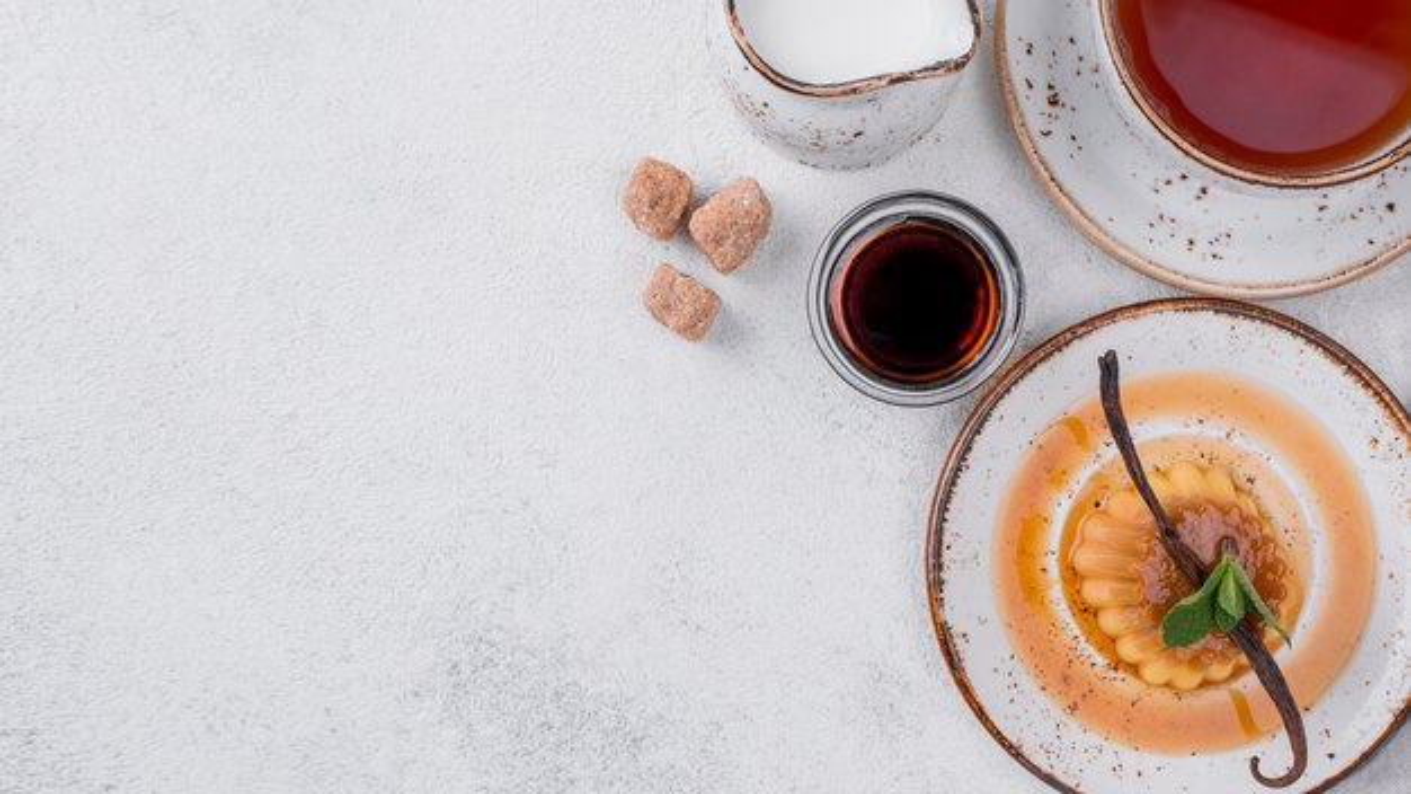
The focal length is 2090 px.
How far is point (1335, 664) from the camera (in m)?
0.56
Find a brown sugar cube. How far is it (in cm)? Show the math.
Position in the image: (731, 224)
Edges: (711, 262), (758, 183)
Apparent span = sqrt((758 - 711)^2 + (262 - 183)^2) = 92 px
Real span: about 2.5 cm
Distance = focal length * real span / apparent span = 2090 * 2.5 / 92 = 56.8 cm
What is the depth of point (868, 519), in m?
0.58
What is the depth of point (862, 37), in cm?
51.0
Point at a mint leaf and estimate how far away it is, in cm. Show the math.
Position in the image: (1258, 603)
Edges: (1231, 567), (1292, 646)
Apparent span = sqrt((1292 - 1231)^2 + (646 - 567)^2) = 100 px
Real span: about 2.6 cm
Distance = focal length * real span / apparent span = 2090 * 2.6 / 100 = 54.3 cm
